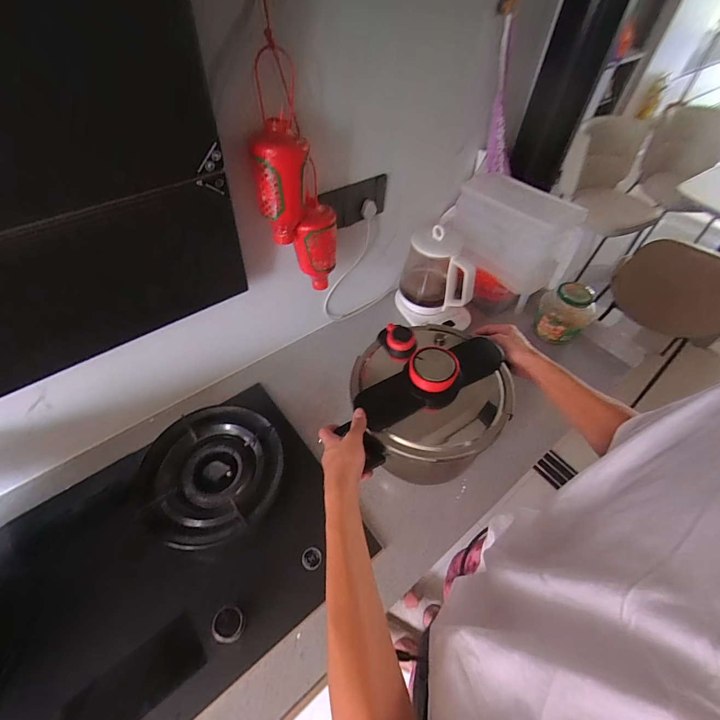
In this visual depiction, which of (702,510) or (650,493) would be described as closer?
(702,510)

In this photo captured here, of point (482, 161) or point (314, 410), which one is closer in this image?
point (314, 410)

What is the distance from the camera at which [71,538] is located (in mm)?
638

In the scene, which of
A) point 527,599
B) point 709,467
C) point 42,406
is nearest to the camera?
point 709,467

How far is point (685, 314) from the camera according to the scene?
55.48 inches

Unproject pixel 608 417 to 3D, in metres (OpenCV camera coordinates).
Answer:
(0.362, 0.084, 0.520)

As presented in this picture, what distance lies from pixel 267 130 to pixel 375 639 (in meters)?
0.632

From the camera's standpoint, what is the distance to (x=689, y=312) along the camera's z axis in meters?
1.397

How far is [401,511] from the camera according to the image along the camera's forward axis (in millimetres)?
692

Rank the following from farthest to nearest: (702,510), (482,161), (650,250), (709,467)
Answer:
(650,250) > (482,161) > (709,467) > (702,510)

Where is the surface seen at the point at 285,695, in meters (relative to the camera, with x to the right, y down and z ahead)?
(-0.110, 0.496, 0.528)

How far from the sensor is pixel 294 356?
916mm

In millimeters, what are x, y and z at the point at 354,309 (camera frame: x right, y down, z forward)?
(-15, -143, 1009)

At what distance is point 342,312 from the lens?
3.249ft

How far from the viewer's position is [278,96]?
492mm

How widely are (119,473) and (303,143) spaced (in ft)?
2.317

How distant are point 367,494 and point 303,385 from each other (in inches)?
12.39

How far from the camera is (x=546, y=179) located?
140.2 centimetres

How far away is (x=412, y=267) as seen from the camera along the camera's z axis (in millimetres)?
968

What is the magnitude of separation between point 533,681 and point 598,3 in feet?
3.911

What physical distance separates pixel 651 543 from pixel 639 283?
1498 millimetres

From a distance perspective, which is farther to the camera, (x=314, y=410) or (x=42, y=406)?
(x=314, y=410)

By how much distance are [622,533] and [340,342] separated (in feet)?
2.547
